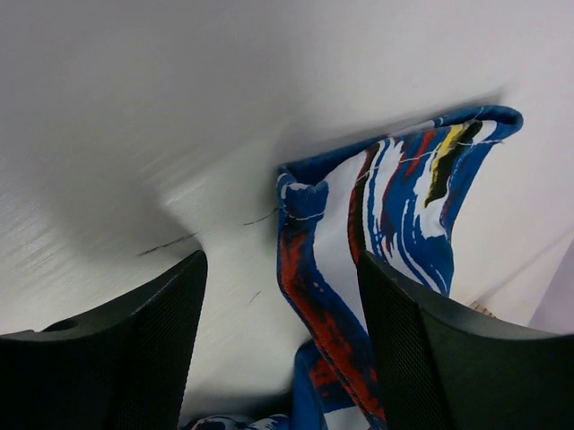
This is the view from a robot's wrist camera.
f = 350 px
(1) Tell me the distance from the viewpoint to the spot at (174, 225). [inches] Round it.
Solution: Approximately 5 in.
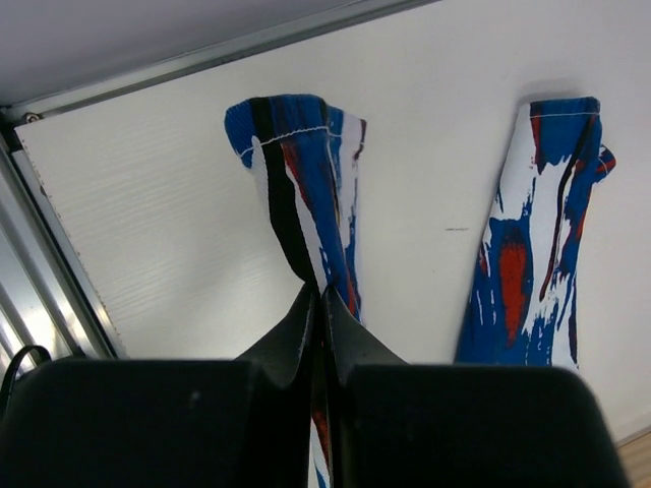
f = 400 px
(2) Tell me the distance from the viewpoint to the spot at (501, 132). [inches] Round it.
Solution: Approximately 15 in.
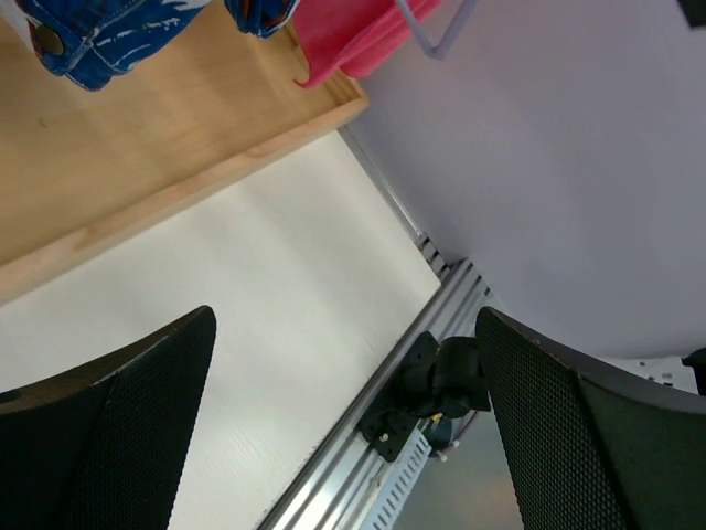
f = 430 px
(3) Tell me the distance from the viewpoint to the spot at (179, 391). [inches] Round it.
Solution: Approximately 5 in.
